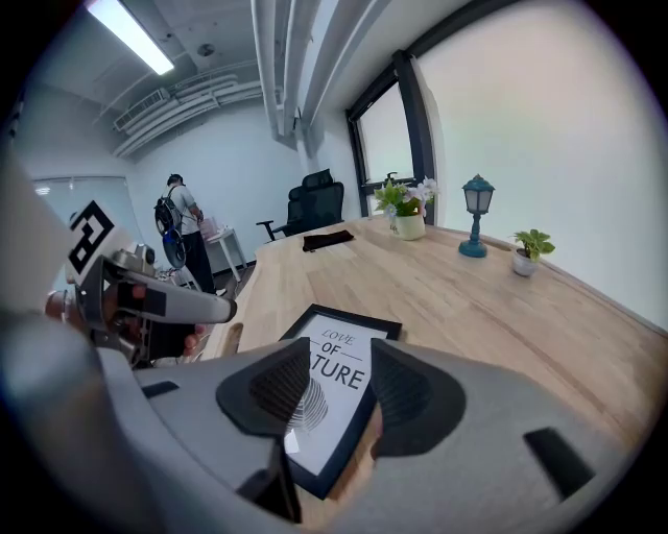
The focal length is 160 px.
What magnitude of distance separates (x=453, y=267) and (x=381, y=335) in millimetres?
237

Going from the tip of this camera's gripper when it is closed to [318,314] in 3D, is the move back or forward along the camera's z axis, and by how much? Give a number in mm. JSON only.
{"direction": "forward", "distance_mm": 140}

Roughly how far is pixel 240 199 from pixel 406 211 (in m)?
2.599

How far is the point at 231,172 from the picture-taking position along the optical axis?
197.9 cm

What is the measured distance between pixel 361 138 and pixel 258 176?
1.684 m

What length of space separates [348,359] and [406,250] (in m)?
0.337

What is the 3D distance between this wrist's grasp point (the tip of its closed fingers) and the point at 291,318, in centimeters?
17.8

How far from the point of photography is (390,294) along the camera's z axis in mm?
268

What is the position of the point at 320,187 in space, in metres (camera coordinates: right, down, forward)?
(-0.170, -0.750, 1.496)

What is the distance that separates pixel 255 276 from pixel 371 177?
5.055ft

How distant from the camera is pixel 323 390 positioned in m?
0.137

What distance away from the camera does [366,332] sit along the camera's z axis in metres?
0.198

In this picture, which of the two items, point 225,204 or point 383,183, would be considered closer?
point 383,183

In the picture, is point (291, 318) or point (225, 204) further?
point (225, 204)

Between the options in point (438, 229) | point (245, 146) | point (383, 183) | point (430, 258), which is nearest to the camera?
point (430, 258)

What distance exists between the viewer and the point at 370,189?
1517 millimetres

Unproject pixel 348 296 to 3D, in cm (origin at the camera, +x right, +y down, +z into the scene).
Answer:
(1.9, 6.7, 28.8)

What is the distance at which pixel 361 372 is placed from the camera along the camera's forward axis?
149mm

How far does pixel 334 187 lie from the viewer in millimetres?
1429

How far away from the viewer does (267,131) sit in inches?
75.79

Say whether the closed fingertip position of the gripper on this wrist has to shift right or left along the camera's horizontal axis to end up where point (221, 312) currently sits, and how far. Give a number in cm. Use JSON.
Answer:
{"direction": "left", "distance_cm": 9.7}

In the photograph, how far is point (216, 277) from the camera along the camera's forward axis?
7.869ft

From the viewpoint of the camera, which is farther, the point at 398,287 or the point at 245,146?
the point at 245,146

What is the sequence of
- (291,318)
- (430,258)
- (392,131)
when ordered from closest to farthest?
(291,318) → (430,258) → (392,131)

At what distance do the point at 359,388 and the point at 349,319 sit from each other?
0.098 meters

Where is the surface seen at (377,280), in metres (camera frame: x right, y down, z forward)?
(0.082, 0.039, 0.317)

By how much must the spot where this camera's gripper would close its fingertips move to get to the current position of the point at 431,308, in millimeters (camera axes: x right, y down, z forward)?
(152, 20, 110)
